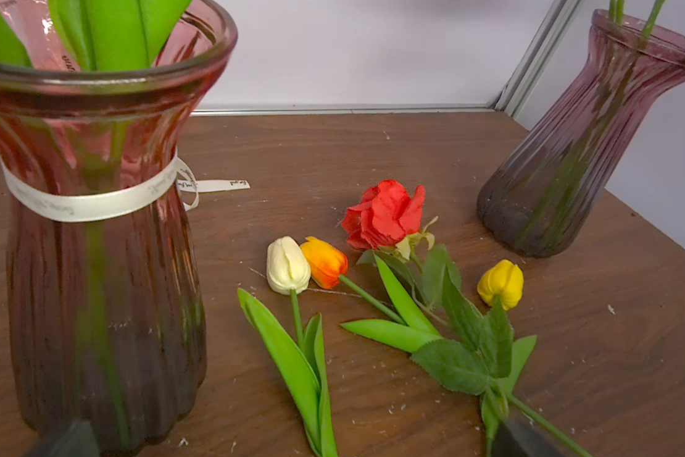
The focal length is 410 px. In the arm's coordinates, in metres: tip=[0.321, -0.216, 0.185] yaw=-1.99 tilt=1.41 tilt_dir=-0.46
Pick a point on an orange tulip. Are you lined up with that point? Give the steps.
Orange tulip: at (326, 259)
Going straight down, the gripper lands: below the image
Gap right in the image ≈ 0.065 m
Gap up in the image ≈ 0.200 m
Image right, in the arm's axes = (cos(yaw), sin(yaw)) = (cos(-1.99), sin(-1.99)) = (-0.407, -0.913)
Image up, in the arm's axes = (-sin(yaw), cos(yaw)) = (0.913, -0.407)
Move = gap right · image right + gap up · image up = 0.065 · (-0.407, -0.913) + 0.200 · (0.913, -0.407) = (0.156, -0.141) m
Goal = tip + move = (0.321, -0.216) + (0.156, -0.141) = (0.477, -0.357) m
Length of the move = √(0.156² + (-0.141)²) = 0.210 m
Lined up (within 0.02 m)? 0.210 ≥ 0.02, so no
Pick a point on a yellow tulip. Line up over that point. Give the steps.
Yellow tulip: at (499, 281)
Going straight down, the gripper lands: below the image
Gap right in the image ≈ 0.225 m
Gap up in the image ≈ 0.207 m
Image right, in the arm's axes = (cos(yaw), sin(yaw)) = (cos(-1.99), sin(-1.99)) = (-0.407, -0.913)
Image up, in the arm's axes = (-sin(yaw), cos(yaw)) = (0.913, -0.407)
Move = gap right · image right + gap up · image up = 0.225 · (-0.407, -0.913) + 0.207 · (0.913, -0.407) = (0.097, -0.290) m
Goal = tip + move = (0.321, -0.216) + (0.097, -0.290) = (0.418, -0.506) m
Length of the move = √(0.097² + (-0.290)²) = 0.306 m
Already lined up (within 0.02 m)? 0.306 ≥ 0.02, so no
